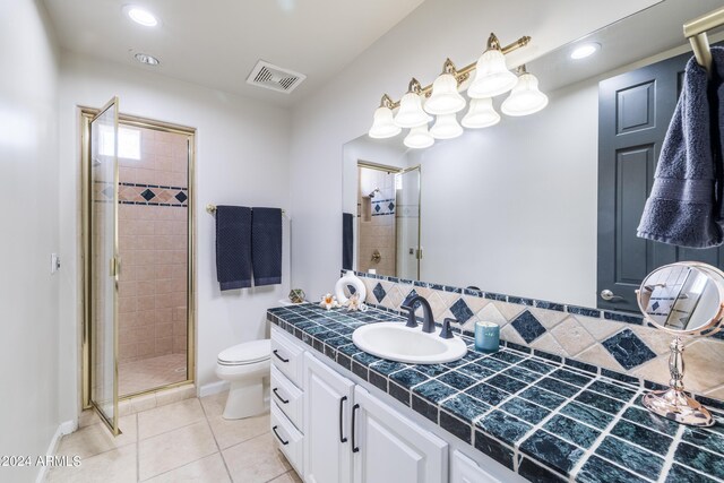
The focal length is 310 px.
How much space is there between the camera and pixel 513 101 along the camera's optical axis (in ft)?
3.96

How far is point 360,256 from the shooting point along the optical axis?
209 cm

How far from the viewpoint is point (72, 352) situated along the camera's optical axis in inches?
79.4

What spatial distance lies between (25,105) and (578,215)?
7.45 ft

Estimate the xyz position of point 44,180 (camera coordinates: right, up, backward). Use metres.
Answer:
(-1.69, 0.33, -1.65)

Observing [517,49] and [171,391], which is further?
[171,391]

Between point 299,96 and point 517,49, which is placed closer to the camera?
point 517,49

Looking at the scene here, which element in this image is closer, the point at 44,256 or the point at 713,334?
the point at 713,334

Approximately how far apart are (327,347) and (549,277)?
2.92 ft

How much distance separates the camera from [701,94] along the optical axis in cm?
70

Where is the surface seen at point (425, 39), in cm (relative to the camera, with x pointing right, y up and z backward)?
(32, 102, -156)

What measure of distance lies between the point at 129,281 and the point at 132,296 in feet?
0.52

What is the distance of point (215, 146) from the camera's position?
2496 millimetres

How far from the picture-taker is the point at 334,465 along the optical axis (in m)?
1.21

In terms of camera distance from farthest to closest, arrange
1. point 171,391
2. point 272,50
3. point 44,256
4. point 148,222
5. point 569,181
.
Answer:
point 148,222 → point 171,391 → point 272,50 → point 44,256 → point 569,181

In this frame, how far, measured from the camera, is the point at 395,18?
169cm

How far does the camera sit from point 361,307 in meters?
1.86

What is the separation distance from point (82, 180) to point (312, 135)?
5.22ft

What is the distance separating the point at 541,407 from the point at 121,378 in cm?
323

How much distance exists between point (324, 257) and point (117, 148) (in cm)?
143

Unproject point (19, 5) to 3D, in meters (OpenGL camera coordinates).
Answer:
(-1.38, 0.95, -1.25)

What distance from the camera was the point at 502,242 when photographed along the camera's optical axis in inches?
50.7

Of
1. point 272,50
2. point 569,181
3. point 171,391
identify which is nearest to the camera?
point 569,181
